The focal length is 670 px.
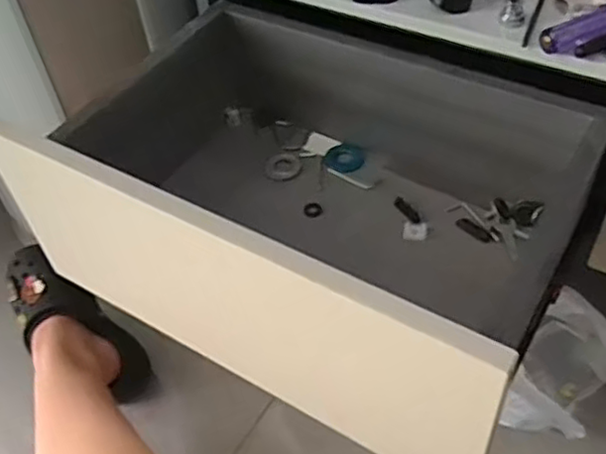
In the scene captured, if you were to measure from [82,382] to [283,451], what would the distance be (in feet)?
0.823

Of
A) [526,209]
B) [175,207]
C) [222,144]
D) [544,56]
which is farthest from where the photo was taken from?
[222,144]

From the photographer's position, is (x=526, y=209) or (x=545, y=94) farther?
(x=526, y=209)

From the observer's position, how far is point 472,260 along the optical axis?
68.2cm

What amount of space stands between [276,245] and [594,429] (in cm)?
59.0

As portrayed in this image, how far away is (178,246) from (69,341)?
0.240 m

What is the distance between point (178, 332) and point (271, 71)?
31.0 centimetres

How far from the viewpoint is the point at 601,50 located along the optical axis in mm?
550

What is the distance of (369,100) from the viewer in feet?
2.402

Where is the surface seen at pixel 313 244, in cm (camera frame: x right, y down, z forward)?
(1.2, 1.8, 70.6)

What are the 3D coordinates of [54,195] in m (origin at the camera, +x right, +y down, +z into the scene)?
(-0.239, -0.030, 0.644)

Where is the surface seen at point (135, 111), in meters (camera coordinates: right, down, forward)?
(-0.178, -0.122, 0.711)

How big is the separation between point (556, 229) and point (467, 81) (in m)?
0.167

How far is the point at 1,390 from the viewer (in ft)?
2.864

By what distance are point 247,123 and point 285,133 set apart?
51mm

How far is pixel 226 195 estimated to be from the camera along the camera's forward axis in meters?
0.753

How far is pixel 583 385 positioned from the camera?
33.92 inches

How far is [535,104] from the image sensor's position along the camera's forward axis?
2.062ft

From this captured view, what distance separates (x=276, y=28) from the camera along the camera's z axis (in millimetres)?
720

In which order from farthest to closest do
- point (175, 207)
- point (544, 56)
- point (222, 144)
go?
point (222, 144) > point (544, 56) > point (175, 207)

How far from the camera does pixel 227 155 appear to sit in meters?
0.796

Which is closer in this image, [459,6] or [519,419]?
[459,6]

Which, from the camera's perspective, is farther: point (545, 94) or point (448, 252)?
point (448, 252)
